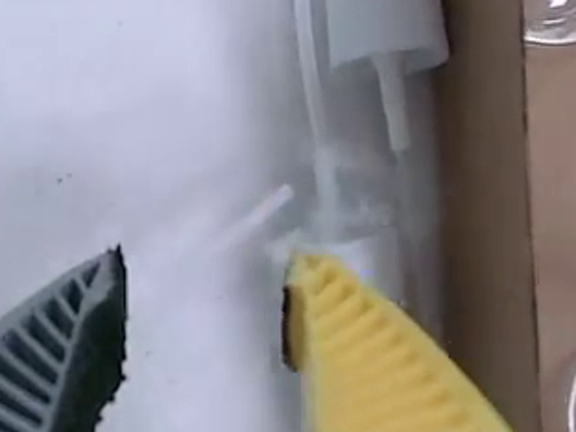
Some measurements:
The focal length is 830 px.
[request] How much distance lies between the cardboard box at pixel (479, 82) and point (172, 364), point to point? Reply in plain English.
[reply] approx 80 millimeters
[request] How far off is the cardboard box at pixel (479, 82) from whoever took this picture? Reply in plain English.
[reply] Around 151 millimeters.
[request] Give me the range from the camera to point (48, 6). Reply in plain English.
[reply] Roughly 167 millimeters.
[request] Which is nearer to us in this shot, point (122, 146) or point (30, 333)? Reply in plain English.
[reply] Point (30, 333) is the nearer one.
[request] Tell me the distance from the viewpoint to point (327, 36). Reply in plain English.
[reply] Looks like 175 millimeters.
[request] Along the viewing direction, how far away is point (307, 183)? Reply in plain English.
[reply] Its depth is about 174 millimeters.
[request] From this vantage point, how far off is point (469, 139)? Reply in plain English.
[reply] 156 millimeters from the camera.
